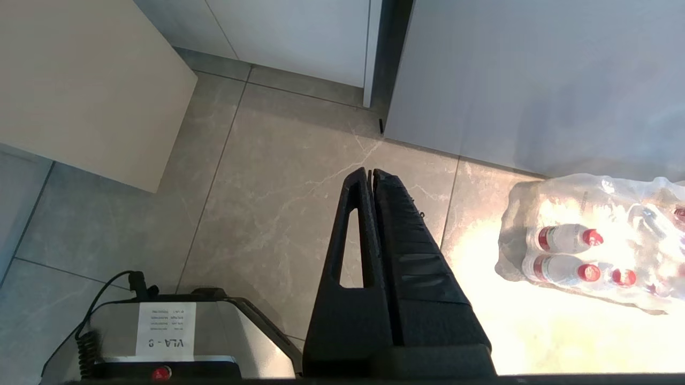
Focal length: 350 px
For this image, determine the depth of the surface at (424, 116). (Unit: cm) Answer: 70.6 centimeters
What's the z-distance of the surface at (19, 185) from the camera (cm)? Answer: 77.8 centimeters
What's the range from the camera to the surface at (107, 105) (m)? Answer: 0.623 meters
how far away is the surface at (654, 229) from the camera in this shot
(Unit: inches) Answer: 25.5 inches
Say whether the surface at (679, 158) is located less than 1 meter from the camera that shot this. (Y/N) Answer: Y
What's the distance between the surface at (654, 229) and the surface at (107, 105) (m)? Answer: 1.058 meters
